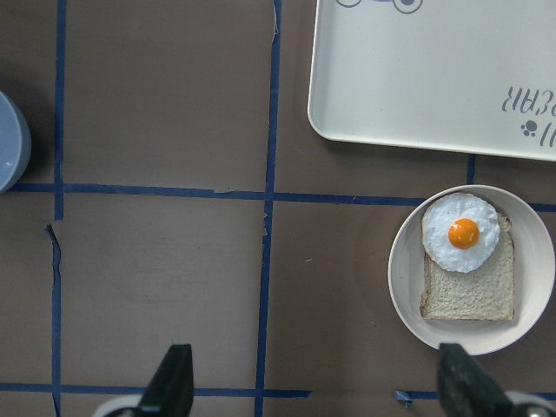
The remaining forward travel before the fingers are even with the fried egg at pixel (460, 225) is 29.4 centimetres.
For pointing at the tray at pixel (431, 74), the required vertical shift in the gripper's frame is up.
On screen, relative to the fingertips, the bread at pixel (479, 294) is higher.
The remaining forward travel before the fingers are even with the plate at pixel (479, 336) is 31.0 centimetres.
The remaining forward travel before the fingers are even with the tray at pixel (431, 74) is 33.4 centimetres.
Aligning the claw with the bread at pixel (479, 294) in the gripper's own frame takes 21.8 centimetres to the right and 7.6 centimetres down.
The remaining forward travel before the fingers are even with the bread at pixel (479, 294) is 30.5 centimetres.
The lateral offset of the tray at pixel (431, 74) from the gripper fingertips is 16.1 centimetres to the right.
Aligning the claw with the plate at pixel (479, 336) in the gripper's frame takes 22.4 centimetres to the right and 12.9 centimetres down.
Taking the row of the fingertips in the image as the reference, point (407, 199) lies above it.
